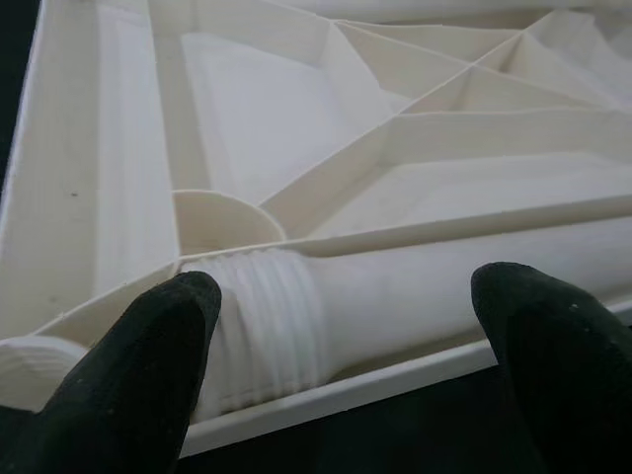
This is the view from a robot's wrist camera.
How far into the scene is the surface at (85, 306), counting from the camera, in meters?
It's about 0.101 meters away.
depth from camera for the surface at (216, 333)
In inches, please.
Maybe 3.9 inches.
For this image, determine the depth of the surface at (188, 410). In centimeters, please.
About 7.8 centimeters from the camera.
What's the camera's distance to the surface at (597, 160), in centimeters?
Around 23.4 centimeters.
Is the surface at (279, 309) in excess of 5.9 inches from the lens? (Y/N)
N
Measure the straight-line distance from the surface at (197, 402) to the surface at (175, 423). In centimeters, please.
1.8 centimeters
